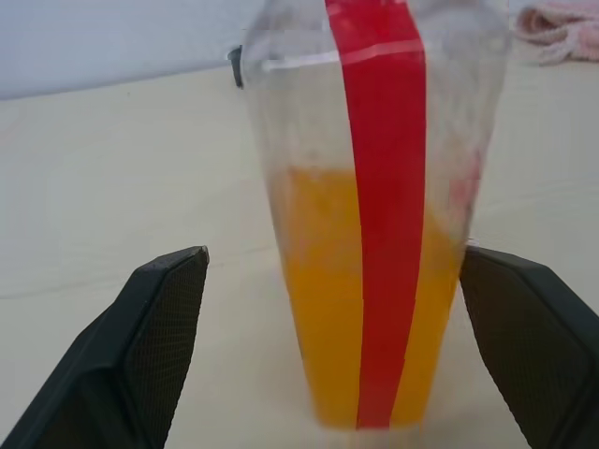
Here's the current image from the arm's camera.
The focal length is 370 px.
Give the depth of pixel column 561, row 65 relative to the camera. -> 0.36 meters
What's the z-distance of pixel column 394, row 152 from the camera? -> 0.06 meters
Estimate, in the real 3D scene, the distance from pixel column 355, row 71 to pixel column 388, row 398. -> 0.09 meters
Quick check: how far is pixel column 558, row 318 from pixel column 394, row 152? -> 0.04 meters
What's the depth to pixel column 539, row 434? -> 0.07 meters
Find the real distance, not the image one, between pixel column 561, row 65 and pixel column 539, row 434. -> 0.41 meters
